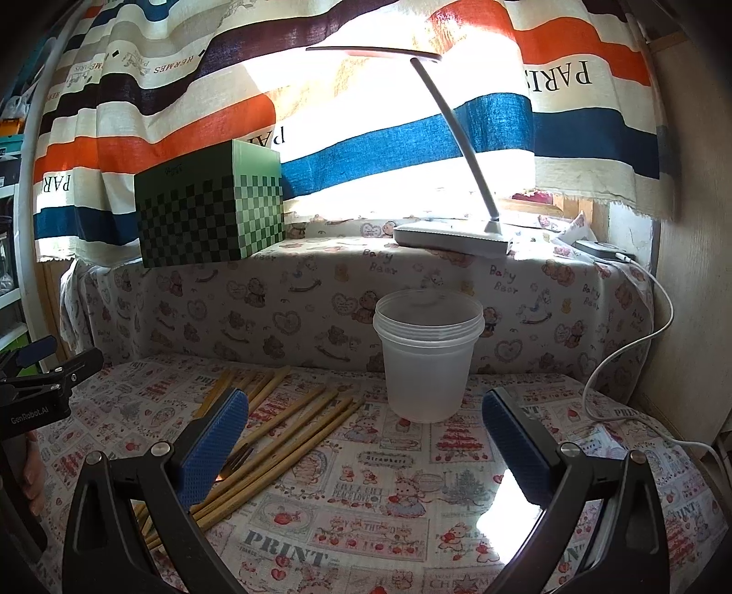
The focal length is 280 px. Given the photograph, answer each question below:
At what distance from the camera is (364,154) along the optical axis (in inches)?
13.67

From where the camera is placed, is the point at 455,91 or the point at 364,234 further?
the point at 364,234

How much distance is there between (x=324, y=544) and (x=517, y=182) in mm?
344

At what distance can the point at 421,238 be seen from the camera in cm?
28.7

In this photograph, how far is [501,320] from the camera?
0.287 metres

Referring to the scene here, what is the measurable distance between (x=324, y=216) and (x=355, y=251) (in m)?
0.132

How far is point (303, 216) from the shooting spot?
0.386 m

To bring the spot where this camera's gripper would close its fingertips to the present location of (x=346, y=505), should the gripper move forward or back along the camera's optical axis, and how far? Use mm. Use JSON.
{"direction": "forward", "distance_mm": 30}

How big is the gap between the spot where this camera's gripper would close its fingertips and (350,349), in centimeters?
19.5

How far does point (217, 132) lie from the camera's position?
0.322m

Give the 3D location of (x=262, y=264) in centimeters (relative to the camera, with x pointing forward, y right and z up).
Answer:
(29.7, -11.6, 4.9)

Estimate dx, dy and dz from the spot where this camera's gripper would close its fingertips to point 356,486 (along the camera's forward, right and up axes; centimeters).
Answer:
(4.8, -0.9, -9.5)

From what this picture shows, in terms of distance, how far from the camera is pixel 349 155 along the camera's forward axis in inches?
13.78

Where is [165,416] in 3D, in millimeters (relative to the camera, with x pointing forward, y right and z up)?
(228, -215, -115)

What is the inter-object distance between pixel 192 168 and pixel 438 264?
0.946ft

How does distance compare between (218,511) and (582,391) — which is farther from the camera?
(582,391)

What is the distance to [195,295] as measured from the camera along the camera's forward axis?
0.319 metres

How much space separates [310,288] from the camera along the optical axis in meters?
0.302

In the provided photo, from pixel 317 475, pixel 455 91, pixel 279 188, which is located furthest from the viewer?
pixel 279 188

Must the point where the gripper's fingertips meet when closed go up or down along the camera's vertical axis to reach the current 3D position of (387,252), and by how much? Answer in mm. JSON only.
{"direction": "up", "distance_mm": 93}

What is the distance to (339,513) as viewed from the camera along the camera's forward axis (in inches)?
6.02

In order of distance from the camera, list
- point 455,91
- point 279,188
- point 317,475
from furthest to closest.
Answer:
1. point 279,188
2. point 455,91
3. point 317,475

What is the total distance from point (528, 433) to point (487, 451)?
0.529ft

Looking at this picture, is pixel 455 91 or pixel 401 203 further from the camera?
pixel 401 203

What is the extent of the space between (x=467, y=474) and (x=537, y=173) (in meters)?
0.356

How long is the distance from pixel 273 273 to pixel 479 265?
0.723 feet

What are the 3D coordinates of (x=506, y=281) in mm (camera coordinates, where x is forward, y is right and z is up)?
(269, 147, 28)
